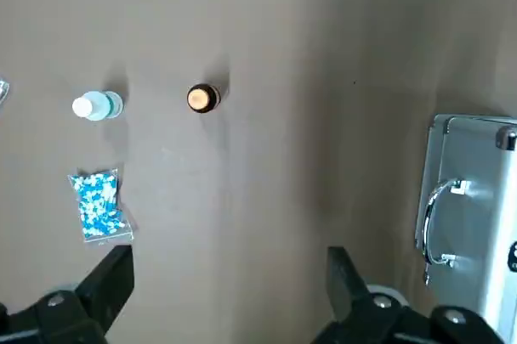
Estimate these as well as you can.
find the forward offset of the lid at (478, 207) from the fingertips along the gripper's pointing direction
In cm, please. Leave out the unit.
20.6
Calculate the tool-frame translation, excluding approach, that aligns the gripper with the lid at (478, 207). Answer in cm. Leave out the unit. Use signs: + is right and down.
[25.8, 4.5]
